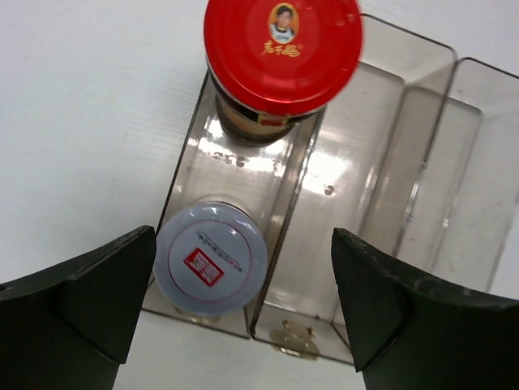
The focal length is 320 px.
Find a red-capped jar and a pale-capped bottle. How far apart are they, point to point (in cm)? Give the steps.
Red-capped jar: pixel (281, 57), depth ≈ 12.6 cm
Pale-capped bottle: pixel (211, 256), depth ≈ 16.9 cm
Difference in the image plane ≈ 9.3 cm
Depth difference = 16.9 - 12.6 = 4.3 cm
Total distance = √(difference in the image plane² + depth difference²) = √(9.3² + 4.3²) = 10.2 cm
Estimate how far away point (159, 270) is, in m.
0.168
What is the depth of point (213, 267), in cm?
17.0
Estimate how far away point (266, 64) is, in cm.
12.5
